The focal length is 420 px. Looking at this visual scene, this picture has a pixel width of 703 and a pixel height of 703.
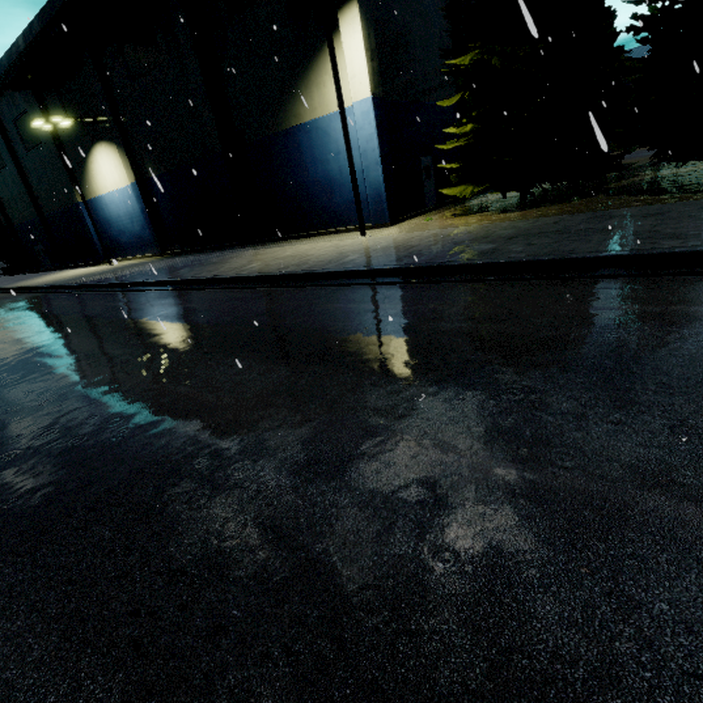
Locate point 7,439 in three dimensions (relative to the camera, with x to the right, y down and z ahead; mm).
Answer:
(-4572, 1174, 5476)

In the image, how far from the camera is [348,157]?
16587 millimetres

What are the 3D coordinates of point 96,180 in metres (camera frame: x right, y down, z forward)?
(-20.32, -13.56, 33.73)

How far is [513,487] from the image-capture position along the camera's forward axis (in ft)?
9.71

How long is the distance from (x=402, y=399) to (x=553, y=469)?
1.71 metres

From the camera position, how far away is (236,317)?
30.7ft

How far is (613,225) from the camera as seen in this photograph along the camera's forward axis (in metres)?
9.37

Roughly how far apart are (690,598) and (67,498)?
15.6 ft

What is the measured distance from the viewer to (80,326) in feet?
39.2

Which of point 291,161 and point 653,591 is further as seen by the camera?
point 291,161

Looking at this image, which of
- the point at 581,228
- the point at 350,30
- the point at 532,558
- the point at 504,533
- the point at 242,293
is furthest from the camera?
the point at 350,30

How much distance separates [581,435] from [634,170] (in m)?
24.1

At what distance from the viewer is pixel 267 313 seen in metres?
9.14

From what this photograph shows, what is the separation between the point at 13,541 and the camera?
3.45 meters

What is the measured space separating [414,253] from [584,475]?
8.76m

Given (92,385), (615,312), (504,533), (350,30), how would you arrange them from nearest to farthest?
(504,533) < (615,312) < (92,385) < (350,30)

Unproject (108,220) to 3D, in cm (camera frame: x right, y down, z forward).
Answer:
(-2033, -1084, 3524)

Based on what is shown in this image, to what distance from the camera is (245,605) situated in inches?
96.9

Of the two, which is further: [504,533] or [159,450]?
[159,450]

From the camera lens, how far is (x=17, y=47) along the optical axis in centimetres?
3080

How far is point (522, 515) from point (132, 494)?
330cm

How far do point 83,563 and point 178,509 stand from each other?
73cm

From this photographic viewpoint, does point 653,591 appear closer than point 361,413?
Yes
